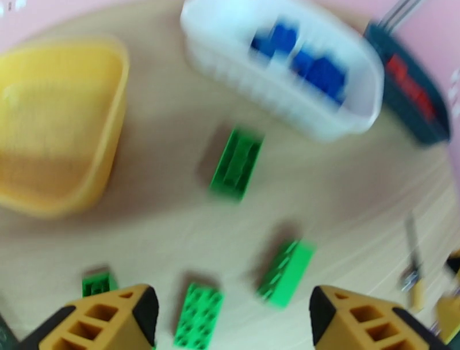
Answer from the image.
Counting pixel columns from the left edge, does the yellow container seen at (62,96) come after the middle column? No.
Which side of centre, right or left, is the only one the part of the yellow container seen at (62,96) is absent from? Right.
